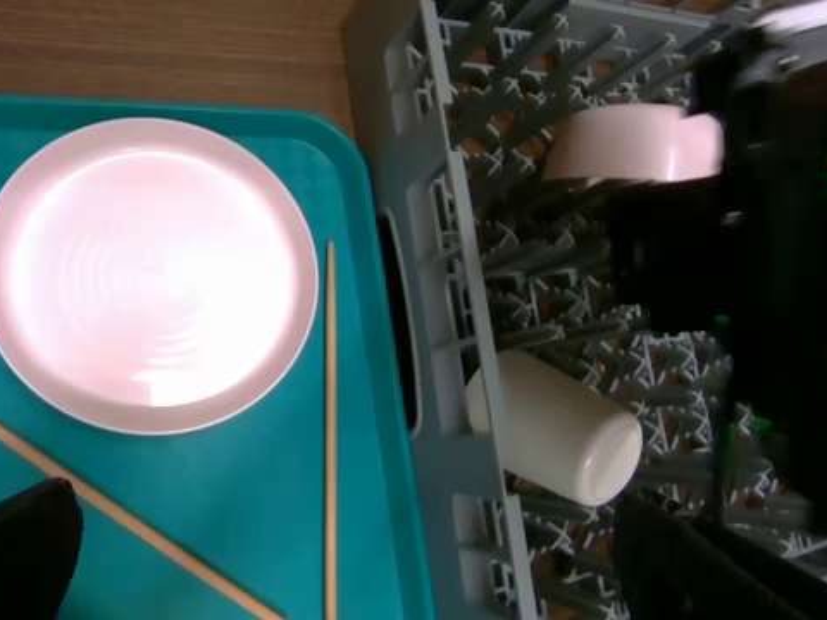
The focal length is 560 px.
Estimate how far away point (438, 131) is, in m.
0.321
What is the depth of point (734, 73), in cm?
20.3
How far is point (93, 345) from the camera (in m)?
0.316
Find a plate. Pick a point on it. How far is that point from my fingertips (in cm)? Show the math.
Where the fingertips would meet: at (343, 509), depth ≈ 9.5 cm
Plate: at (147, 257), depth ≈ 33.6 cm
Forward = object depth − fingertip depth = 33.6 − 9.5 = 24.1 cm
Right of the fingertips ≈ -12.1 cm
Down from the fingertips ≈ -6.6 cm
Total distance = √(forward² + right² + down²) = √(24.1² + (-12.1)² + (-6.6)²) = 27.8 cm
